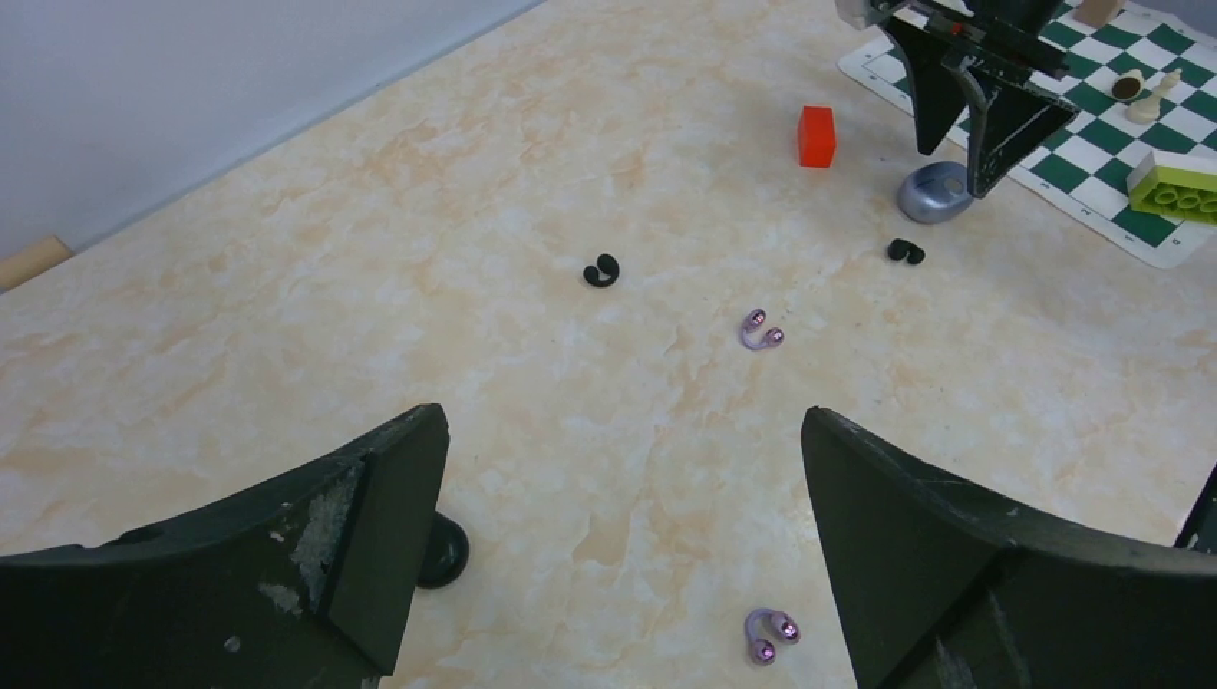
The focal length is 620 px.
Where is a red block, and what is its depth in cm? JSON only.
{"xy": [817, 132], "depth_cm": 52.0}
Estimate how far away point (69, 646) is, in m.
0.053
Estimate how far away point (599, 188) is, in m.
0.522
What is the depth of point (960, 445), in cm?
39.8
